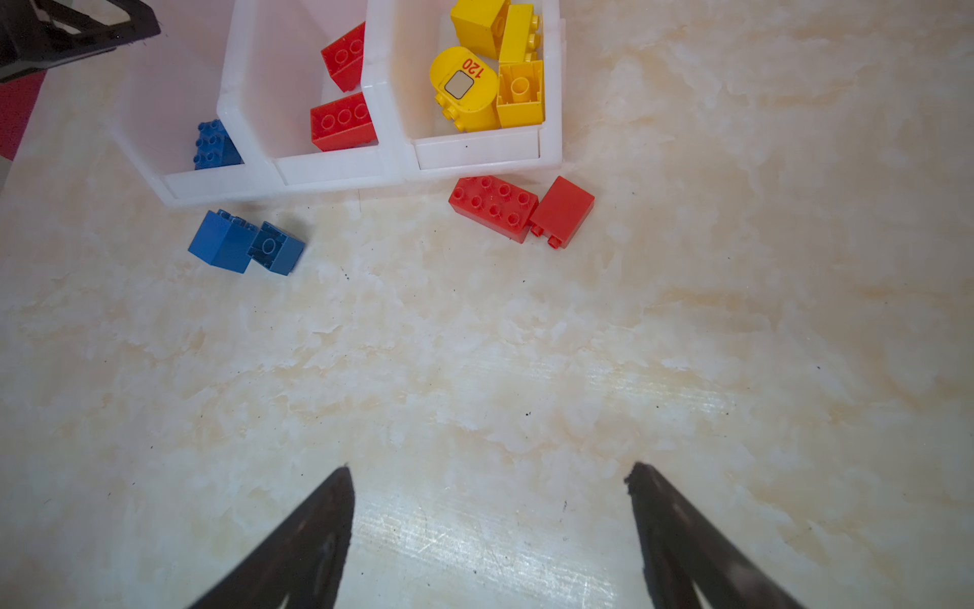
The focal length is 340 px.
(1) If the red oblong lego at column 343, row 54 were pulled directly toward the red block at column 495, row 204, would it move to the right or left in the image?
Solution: Right
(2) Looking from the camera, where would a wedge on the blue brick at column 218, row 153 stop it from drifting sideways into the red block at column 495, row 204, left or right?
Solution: Right
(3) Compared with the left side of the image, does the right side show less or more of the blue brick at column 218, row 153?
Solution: Less
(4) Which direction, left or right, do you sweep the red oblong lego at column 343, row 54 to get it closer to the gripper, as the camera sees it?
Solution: Right
